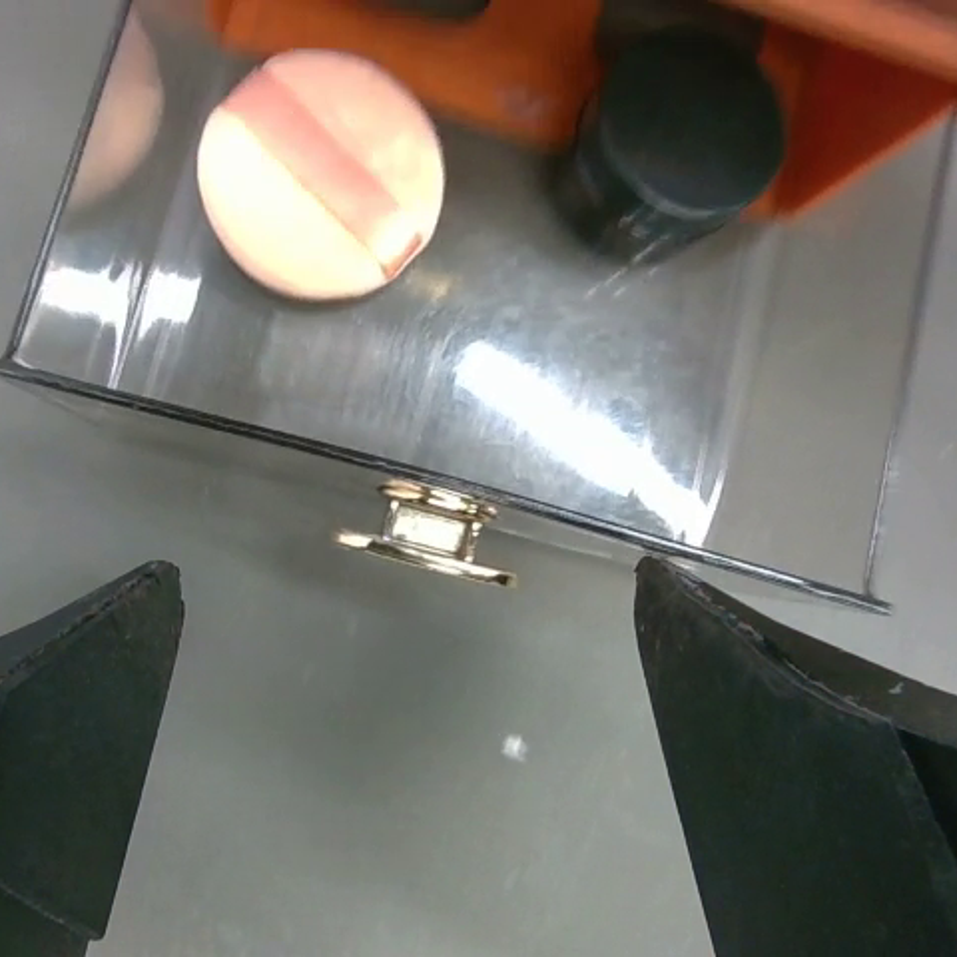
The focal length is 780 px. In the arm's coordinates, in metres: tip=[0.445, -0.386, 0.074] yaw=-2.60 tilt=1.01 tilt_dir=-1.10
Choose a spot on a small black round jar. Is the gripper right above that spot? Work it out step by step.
Small black round jar: pixel (678, 140)
Where the gripper would land: (386, 581)
Error right in the image ≈ 0.064 m
Error up in the image ≈ 0.099 m
Image right, in the arm's axes = (cos(yaw), sin(yaw)) = (cos(-2.60), sin(-2.60)) = (-0.857, -0.516)
Image up, in the arm's axes = (-sin(yaw), cos(yaw)) = (0.516, -0.857)
Move = error right * image right + error up * image up = 0.064 * (-0.857, -0.516) + 0.099 * (0.516, -0.857) = (-0.004, -0.118) m
Target = tip + move = (0.445, -0.386) + (-0.004, -0.118) = (0.441, -0.504) m
Length of the move = sqrt((-0.004)^2 + (-0.118)^2) = 0.118 m
Lined up (within 0.02 m)? 0.118 >= 0.02, so no
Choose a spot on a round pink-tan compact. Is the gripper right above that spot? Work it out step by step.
Round pink-tan compact: pixel (319, 154)
Where the gripper would land: (386, 581)
Error right in the image ≈ -0.018 m
Error up in the image ≈ 0.095 m
Image right, in the arm's axes = (cos(yaw), sin(yaw)) = (cos(-2.60), sin(-2.60)) = (-0.857, -0.516)
Image up, in the arm's axes = (-sin(yaw), cos(yaw)) = (0.516, -0.857)
Move = error right * image right + error up * image up = -0.018 * (-0.857, -0.516) + 0.095 * (0.516, -0.857) = (0.064, -0.072) m
Target = tip + move = (0.445, -0.386) + (0.064, -0.072) = (0.509, -0.458) m
Length of the move = sqrt(0.064^2 + (-0.072)^2) = 0.096 m
Lined up (within 0.02 m)? 0.096 >= 0.02, so no
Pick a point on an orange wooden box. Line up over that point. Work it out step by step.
Orange wooden box: pixel (870, 70)
Where the gripper would land: (386, 581)
Error right in the image ≈ 0.112 m
Error up in the image ≈ 0.118 m
Image right, in the arm's axes = (cos(yaw), sin(yaw)) = (cos(-2.60), sin(-2.60)) = (-0.857, -0.516)
Image up, in the arm's axes = (-sin(yaw), cos(yaw)) = (0.516, -0.857)
Move = error right * image right + error up * image up = 0.112 * (-0.857, -0.516) + 0.118 * (0.516, -0.857) = (-0.035, -0.159) m
Target = tip + move = (0.445, -0.386) + (-0.035, -0.159) = (0.410, -0.545) m
Length of the move = sqrt((-0.035)^2 + (-0.159)^2) = 0.163 m
Lined up to begin with (within 0.02 m)? 0.163 >= 0.02, so no
